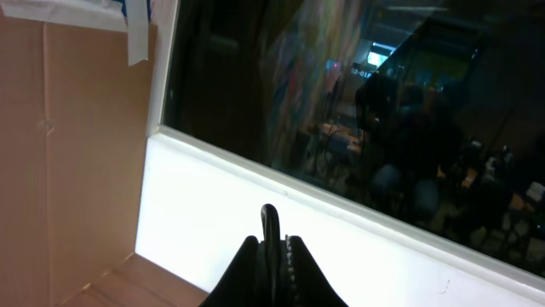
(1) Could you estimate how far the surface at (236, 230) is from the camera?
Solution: It's 654 millimeters away.
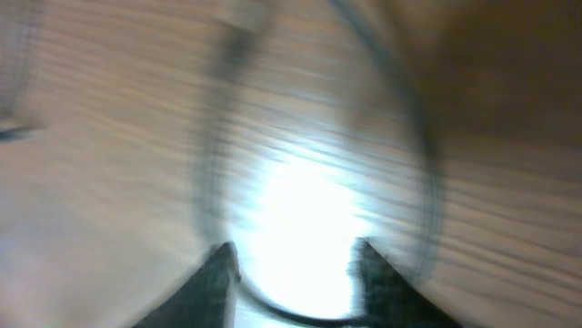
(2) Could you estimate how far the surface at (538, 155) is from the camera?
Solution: It's 101 millimeters away.
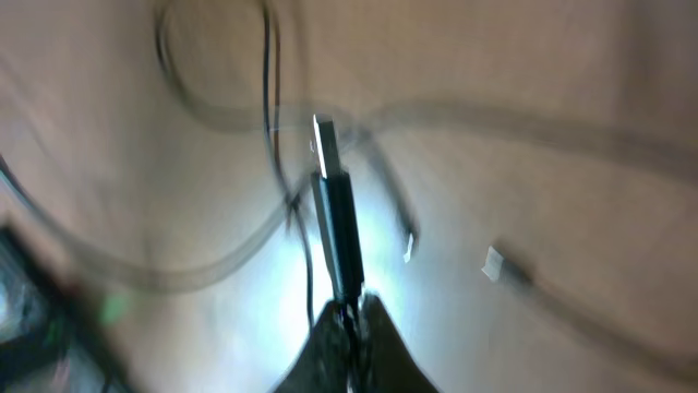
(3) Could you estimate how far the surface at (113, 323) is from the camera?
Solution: It's 443 millimeters away.
